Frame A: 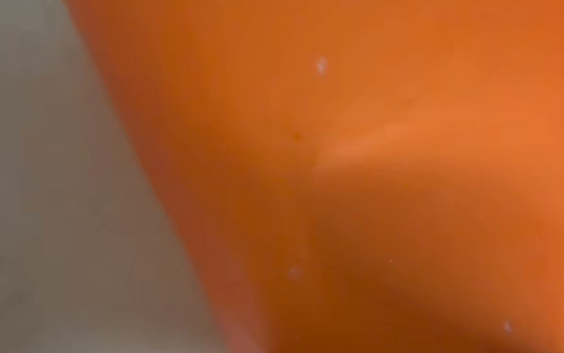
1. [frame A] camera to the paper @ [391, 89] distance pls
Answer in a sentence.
The estimated depth of the paper @ [391, 89] from the camera is 8.1 centimetres.
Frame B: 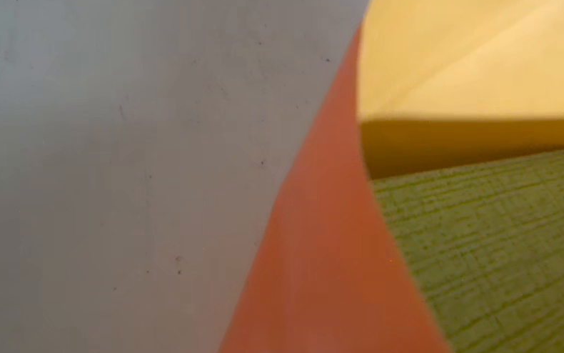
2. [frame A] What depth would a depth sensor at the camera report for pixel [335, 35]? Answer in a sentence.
Pixel [335, 35] sits 8.1 centimetres from the camera.
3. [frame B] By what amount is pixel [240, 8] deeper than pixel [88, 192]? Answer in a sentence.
From the camera, pixel [240, 8] is more distant than pixel [88, 192] by 4.6 centimetres.
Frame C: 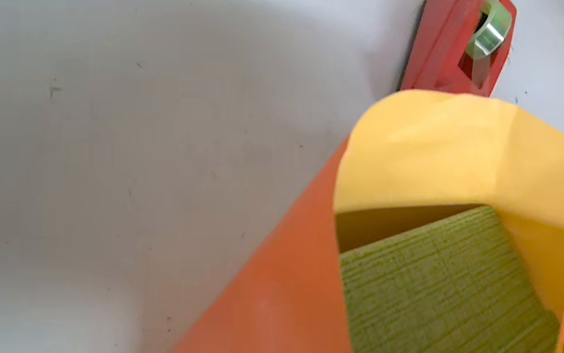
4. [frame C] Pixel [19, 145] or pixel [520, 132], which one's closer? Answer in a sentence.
When pixel [520, 132] and pixel [19, 145] are compared by distance to the camera, the closer is pixel [520, 132].
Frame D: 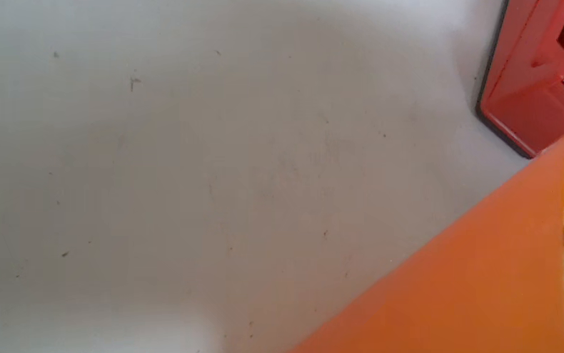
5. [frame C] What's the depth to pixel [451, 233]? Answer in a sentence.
The estimated depth of pixel [451, 233] from the camera is 17.3 centimetres.
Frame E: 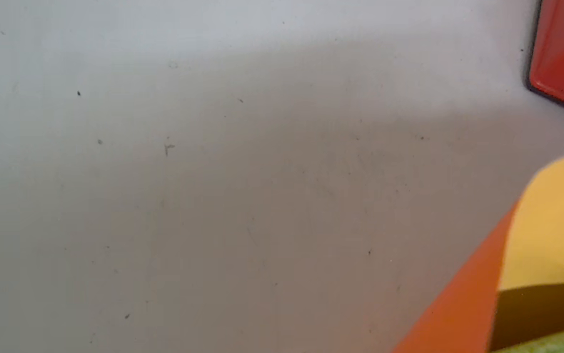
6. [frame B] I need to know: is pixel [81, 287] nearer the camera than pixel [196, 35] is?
yep
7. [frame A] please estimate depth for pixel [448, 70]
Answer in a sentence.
Pixel [448, 70] is at a depth of 8.4 centimetres.
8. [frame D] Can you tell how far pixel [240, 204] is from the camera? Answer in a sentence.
Measured from the camera, pixel [240, 204] is 23.7 centimetres away.
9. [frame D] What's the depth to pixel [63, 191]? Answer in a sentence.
Seen from the camera, pixel [63, 191] lies at a depth of 21.4 centimetres.
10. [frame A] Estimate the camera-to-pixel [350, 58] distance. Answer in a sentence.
The z-distance from the camera to pixel [350, 58] is 8.1 centimetres.
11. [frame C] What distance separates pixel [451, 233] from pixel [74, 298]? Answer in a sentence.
The distance of pixel [451, 233] from pixel [74, 298] is about 16.5 centimetres.
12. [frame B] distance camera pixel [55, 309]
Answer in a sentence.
Relative to the camera, pixel [55, 309] sits at a depth of 19.0 centimetres.
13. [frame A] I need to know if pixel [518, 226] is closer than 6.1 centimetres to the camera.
nope
